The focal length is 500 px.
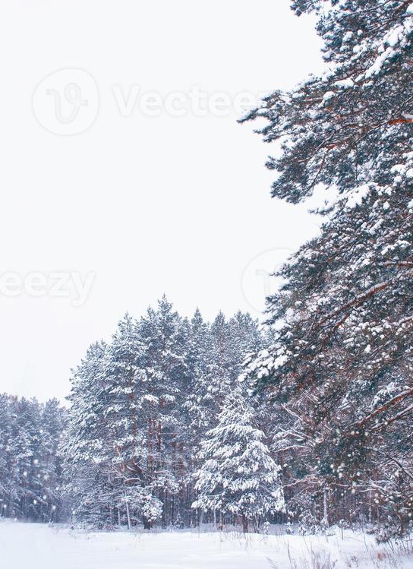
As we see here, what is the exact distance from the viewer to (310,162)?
320 inches

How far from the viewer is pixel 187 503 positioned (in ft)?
141

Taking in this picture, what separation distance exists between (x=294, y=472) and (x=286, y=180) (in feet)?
15.7

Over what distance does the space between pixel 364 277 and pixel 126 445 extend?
89.5 ft

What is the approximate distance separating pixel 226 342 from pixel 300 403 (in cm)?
1928

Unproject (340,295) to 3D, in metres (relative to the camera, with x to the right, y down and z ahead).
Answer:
(2.11, 0.18, 7.75)

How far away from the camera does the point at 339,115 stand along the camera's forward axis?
290 inches

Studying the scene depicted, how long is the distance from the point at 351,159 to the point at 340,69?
5.77ft

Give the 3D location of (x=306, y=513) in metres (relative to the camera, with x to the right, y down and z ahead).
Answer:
(4.29, 9.83, 21.05)

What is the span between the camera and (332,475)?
7038 millimetres

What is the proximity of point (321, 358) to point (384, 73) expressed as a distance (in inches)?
158

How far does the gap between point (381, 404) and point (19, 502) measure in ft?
229

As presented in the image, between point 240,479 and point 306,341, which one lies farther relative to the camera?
point 240,479

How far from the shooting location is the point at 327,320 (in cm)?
742

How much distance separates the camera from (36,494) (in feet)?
215

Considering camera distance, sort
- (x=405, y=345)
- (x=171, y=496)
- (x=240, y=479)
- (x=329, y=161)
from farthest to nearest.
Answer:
1. (x=171, y=496)
2. (x=240, y=479)
3. (x=329, y=161)
4. (x=405, y=345)

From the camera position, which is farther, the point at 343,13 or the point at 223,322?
the point at 223,322

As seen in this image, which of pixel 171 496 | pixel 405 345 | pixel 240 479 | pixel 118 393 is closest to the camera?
pixel 405 345

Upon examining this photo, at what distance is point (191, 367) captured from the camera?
128ft

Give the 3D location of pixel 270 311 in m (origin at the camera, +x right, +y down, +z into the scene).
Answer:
(1.11, 0.46, 8.54)

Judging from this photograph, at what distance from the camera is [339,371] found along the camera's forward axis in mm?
7490

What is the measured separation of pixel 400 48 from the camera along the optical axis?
5.80 meters

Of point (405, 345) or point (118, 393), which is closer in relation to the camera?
point (405, 345)
